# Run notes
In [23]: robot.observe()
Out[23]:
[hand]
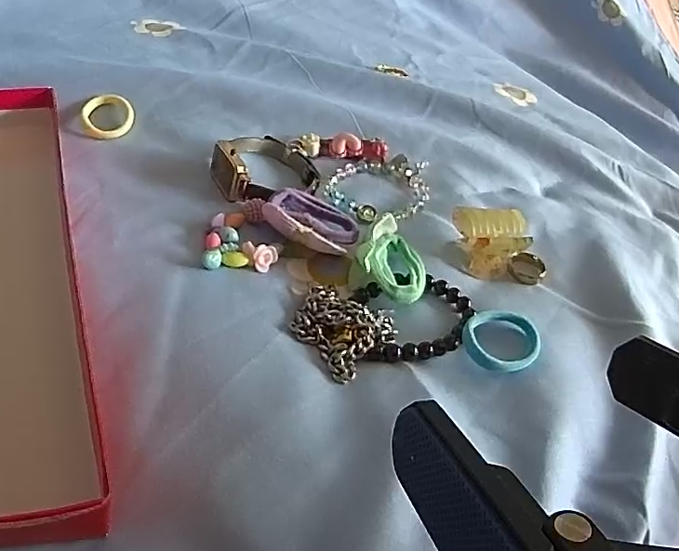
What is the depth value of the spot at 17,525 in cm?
Looking through the camera, the spot at 17,525 is about 13.7 cm away.
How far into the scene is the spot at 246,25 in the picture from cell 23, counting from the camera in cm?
From where the picture was taken, the spot at 246,25 in the picture from cell 23 is about 49.0 cm away.
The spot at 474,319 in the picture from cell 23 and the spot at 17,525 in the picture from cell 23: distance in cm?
As the crow flies, the spot at 474,319 in the picture from cell 23 to the spot at 17,525 in the picture from cell 23 is 20.4 cm.
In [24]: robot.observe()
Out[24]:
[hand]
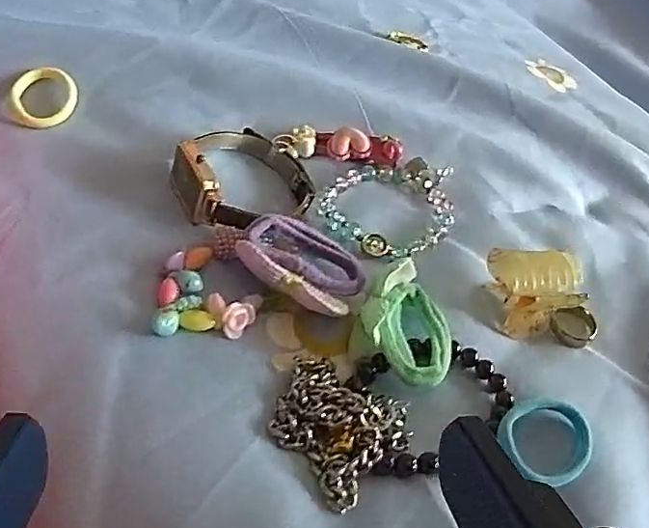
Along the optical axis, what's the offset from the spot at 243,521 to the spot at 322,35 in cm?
Compared with the spot at 243,521, the spot at 322,35 is farther from the lens by 19.7 cm.
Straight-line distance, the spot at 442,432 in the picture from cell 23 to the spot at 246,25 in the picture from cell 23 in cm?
The actual distance between the spot at 442,432 in the picture from cell 23 and the spot at 246,25 in the picture from cell 23 is close to 47.5 cm.
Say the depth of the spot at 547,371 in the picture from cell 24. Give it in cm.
The estimated depth of the spot at 547,371 in the picture from cell 24 from the camera is 23.0 cm.
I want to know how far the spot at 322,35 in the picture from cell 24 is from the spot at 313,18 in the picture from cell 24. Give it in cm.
In the real scene, the spot at 322,35 in the picture from cell 24 and the spot at 313,18 in the picture from cell 24 are separated by 2.1 cm, point to point.
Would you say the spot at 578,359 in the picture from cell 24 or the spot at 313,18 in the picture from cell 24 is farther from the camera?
When the spot at 578,359 in the picture from cell 24 and the spot at 313,18 in the picture from cell 24 are compared by camera distance, the farther is the spot at 313,18 in the picture from cell 24.
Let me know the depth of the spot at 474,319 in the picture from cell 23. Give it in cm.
The depth of the spot at 474,319 in the picture from cell 23 is 26.1 cm.
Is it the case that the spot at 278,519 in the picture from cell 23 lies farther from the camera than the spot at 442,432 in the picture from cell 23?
yes
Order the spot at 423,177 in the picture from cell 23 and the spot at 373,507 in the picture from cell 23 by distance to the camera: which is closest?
Looking at the spot at 423,177 in the picture from cell 23 and the spot at 373,507 in the picture from cell 23, the camera sits closer to the spot at 373,507 in the picture from cell 23.
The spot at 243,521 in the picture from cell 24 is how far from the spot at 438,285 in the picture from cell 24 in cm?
The distance separating the spot at 438,285 in the picture from cell 24 and the spot at 243,521 in the picture from cell 24 is roughly 13.3 cm.
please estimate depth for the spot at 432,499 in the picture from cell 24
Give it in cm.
The distance from the camera to the spot at 432,499 in the picture from cell 24 comes out to 17.9 cm.
